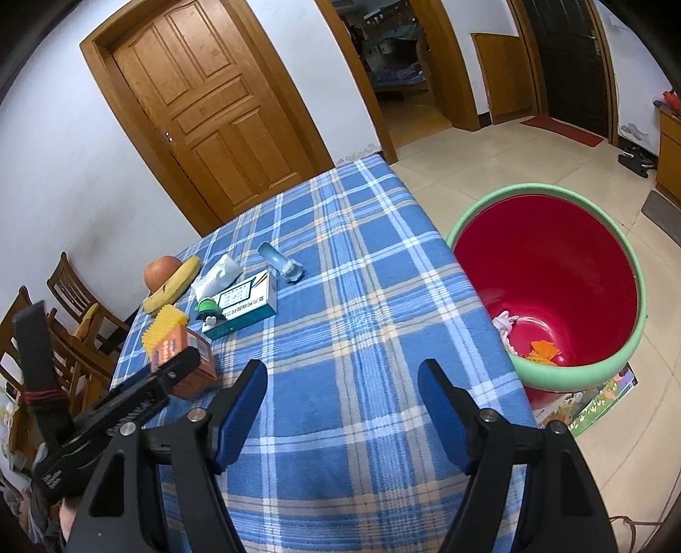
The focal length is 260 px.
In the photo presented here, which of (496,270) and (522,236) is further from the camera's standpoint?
(496,270)

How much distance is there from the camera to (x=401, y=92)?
299.4 cm

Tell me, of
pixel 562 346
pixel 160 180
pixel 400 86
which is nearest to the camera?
pixel 562 346

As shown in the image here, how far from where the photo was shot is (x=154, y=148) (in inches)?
41.99

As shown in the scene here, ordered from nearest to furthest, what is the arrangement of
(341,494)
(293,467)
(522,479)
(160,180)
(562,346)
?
(522,479), (341,494), (293,467), (562,346), (160,180)

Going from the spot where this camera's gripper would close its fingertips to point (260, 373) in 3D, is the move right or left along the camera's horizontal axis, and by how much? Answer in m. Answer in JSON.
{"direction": "left", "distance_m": 0.037}

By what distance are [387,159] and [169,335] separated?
5.877ft

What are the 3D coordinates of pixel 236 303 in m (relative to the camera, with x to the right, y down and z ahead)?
(-0.108, 0.008, 0.254)

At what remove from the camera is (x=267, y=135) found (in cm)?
144.7

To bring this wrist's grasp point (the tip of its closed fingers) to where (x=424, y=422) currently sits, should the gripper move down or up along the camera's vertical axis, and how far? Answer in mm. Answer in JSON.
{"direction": "down", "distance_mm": 39}

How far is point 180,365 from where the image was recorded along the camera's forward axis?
16.3cm

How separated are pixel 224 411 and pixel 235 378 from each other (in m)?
0.152

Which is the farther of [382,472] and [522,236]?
[522,236]

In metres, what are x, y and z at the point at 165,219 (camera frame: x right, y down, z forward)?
(-1.111, -0.485, 1.332)

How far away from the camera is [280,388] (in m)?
0.192

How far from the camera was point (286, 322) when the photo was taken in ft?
0.773

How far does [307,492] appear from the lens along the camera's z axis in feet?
0.433

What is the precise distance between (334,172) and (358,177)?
0.072m

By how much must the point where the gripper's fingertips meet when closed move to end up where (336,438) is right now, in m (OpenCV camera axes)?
(-0.005, 0.056, 0.022)

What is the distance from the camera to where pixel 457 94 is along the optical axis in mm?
1488

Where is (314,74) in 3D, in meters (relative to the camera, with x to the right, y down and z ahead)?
(-0.155, -1.292, 1.109)

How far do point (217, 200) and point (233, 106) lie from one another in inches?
27.17

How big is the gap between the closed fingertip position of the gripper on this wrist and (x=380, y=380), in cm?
4.9

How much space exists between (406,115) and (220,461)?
334.9 centimetres

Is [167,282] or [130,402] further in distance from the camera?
[167,282]

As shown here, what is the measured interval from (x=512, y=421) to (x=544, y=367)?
58 mm

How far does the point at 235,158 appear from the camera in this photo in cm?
148.5
